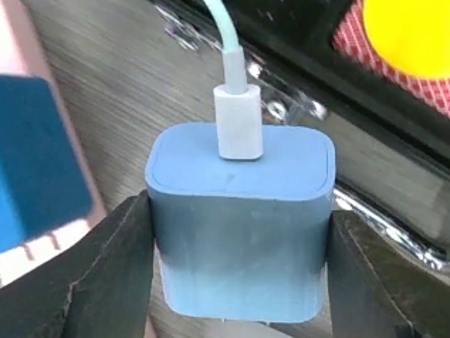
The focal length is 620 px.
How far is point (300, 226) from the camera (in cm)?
13.3
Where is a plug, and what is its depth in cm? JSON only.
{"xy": [240, 210], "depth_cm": 13.2}
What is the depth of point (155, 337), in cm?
27.1
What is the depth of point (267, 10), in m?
0.244
